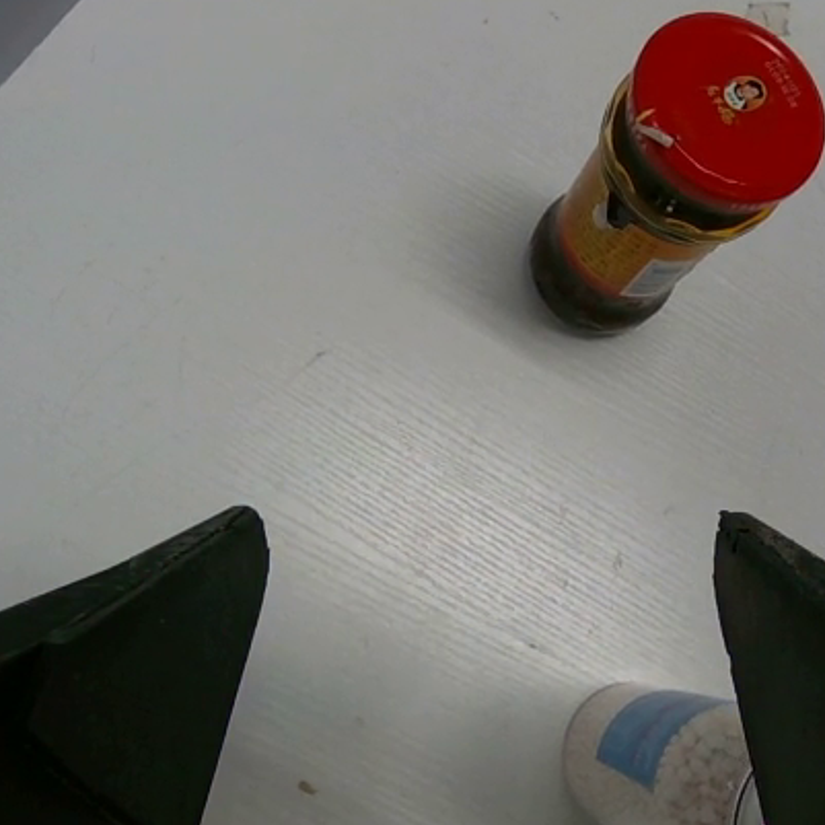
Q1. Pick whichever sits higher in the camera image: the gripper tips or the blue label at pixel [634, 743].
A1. The gripper tips

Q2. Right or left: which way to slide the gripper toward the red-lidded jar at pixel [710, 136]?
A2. Right

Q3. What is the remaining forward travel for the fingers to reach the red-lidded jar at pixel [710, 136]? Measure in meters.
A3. 0.143 m

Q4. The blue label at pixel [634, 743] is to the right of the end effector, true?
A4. Yes

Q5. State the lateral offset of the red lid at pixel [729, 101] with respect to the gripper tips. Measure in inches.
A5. Right: 2.8 in

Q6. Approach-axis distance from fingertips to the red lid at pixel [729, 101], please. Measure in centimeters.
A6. 15.5 cm

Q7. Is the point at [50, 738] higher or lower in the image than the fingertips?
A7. Lower

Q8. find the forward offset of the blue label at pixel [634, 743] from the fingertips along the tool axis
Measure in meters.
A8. 0.009 m

